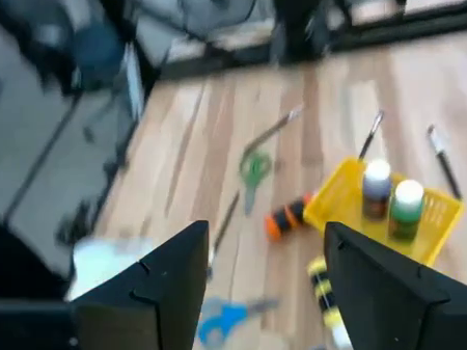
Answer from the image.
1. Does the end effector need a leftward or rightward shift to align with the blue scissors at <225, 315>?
Left
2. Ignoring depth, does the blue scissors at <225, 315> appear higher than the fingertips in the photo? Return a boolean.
False
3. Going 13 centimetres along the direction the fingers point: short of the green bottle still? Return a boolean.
True
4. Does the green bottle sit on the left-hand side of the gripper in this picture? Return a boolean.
False
